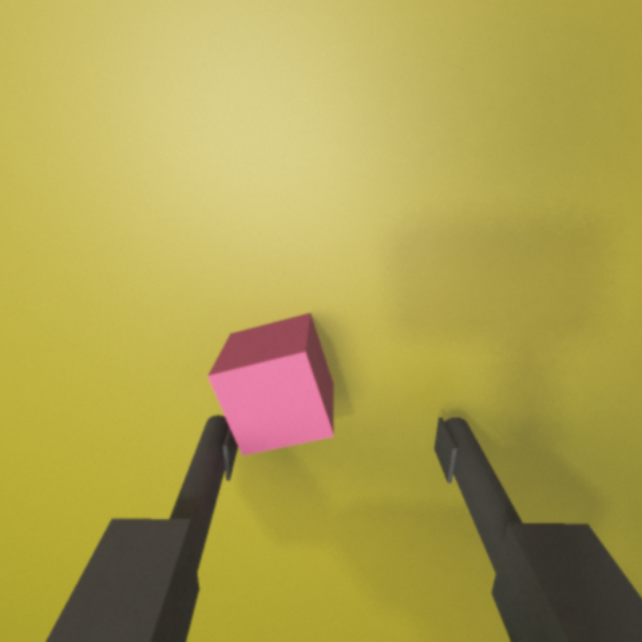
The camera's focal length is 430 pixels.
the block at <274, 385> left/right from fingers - Left: 0.022 m.
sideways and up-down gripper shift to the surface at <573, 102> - Right: 0.071 m; up: 0.116 m.
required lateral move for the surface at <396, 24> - Right.
